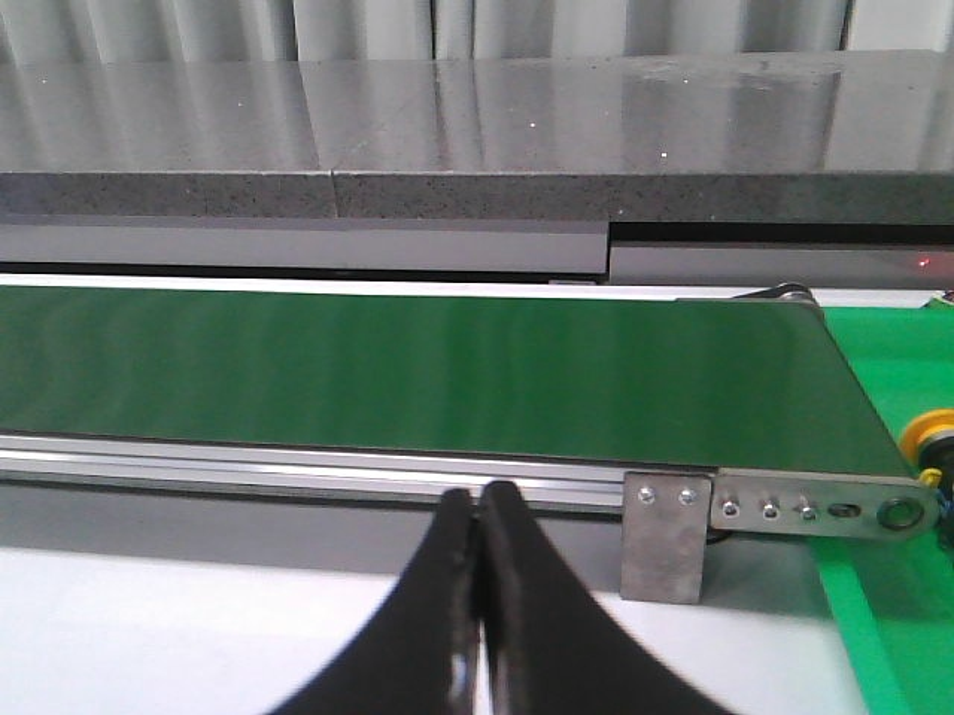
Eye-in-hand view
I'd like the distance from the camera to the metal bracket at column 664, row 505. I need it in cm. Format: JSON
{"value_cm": 30}
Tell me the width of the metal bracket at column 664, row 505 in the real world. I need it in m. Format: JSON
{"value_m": 0.03}
